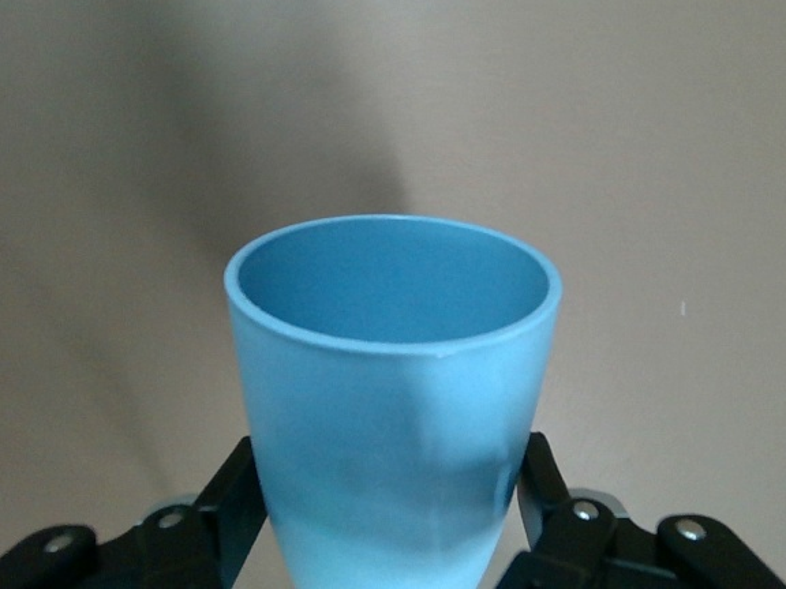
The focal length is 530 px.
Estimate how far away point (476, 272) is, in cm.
16.3
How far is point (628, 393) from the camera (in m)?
0.27
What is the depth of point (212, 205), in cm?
24.5
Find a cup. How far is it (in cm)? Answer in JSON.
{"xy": [420, 449], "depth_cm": 11.2}
